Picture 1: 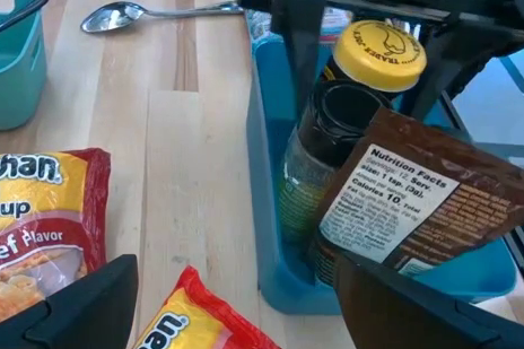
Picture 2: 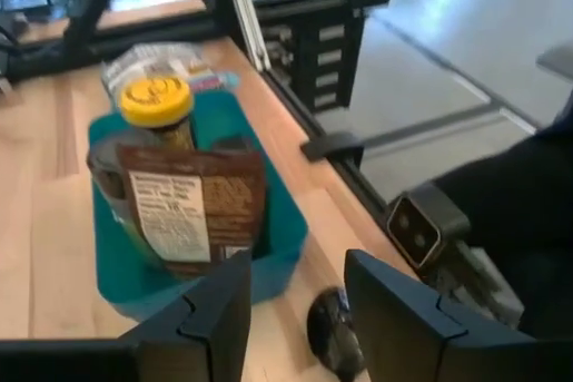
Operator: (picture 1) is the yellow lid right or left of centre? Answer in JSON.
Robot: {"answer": "right"}
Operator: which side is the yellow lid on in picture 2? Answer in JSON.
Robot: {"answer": "left"}
